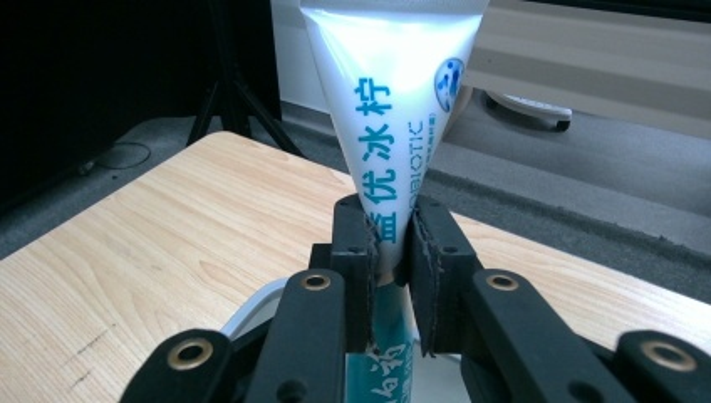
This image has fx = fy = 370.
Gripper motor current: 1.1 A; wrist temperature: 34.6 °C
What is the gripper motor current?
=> The gripper motor current is 1.1 A.
Along the viewing direction, how far away is the white tube at (394, 109) in inches? Just the number.
=> 3.2
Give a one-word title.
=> Grasping
Please report the distance between the lens and point (86, 303). Answer in inches. Just the number.
=> 11.8
Estimate how far from the lens point (664, 252) is. Answer in inches. Just the number.
=> 43.7
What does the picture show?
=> A black robotic gripper squeezes a white and teal tube with Chinese lettering above a light wooden table, with a pale container partly visible behind the jaws.
